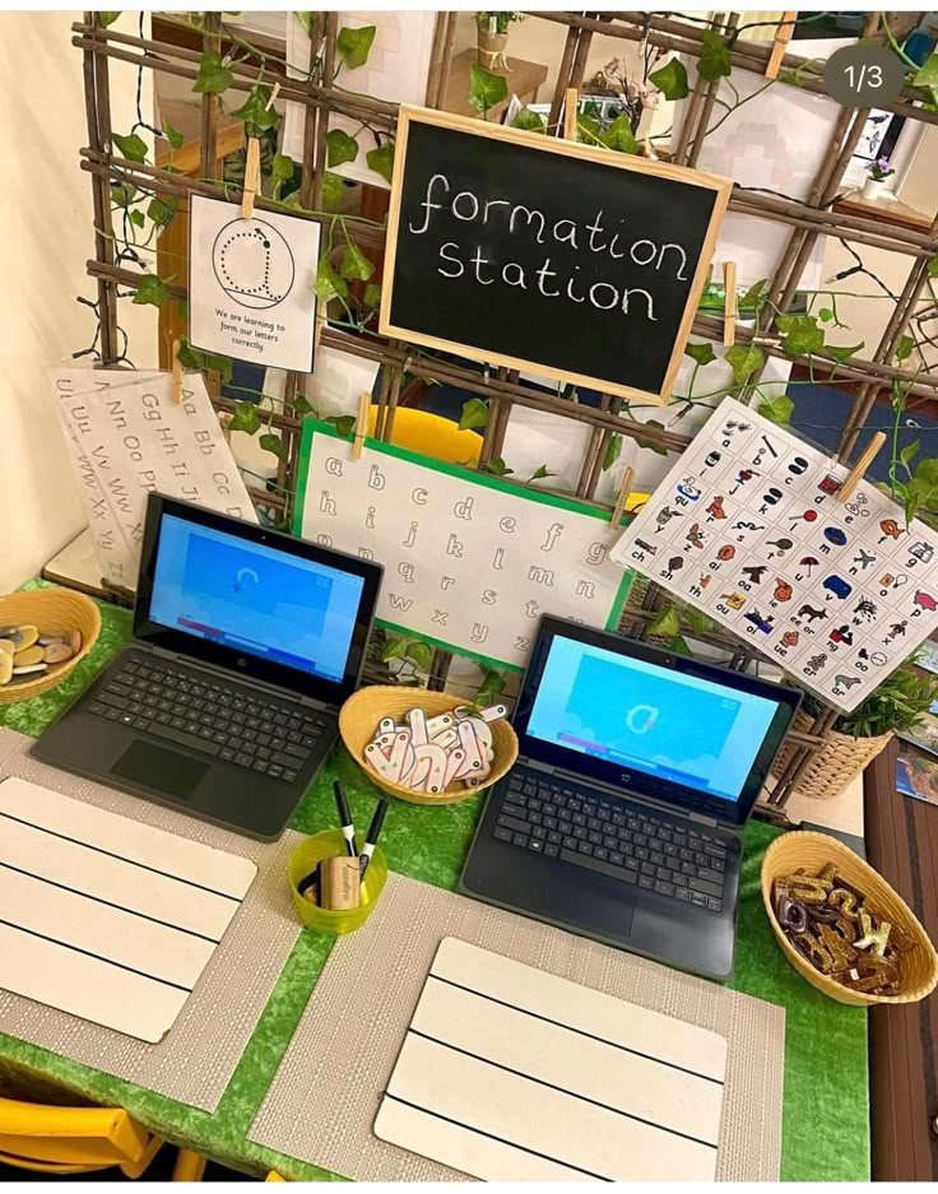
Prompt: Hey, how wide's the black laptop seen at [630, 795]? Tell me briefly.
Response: It's about 0.31 m across.

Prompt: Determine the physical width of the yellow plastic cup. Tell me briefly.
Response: I'd estimate 0.10 m.

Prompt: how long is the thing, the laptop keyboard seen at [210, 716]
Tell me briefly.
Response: 0.24 m end to end.

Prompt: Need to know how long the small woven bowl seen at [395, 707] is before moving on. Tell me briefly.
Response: around 0.20 m

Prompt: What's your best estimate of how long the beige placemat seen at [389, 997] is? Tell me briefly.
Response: Maybe 0.46 m.

